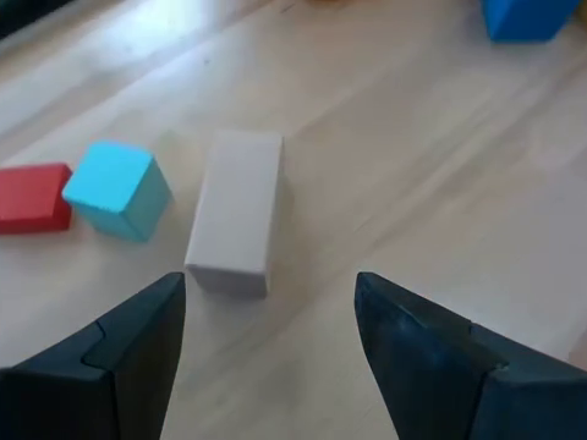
In reality, the teal cube seen at (118, 193) is 4.2 centimeters wide.
The Euclidean distance from the sharp tan block seen at (229, 249) to the teal cube seen at (118, 193) measures 5.2 centimeters.
Along the camera's viewing axis, the red block seen at (4, 201) is 18.4 centimeters out.
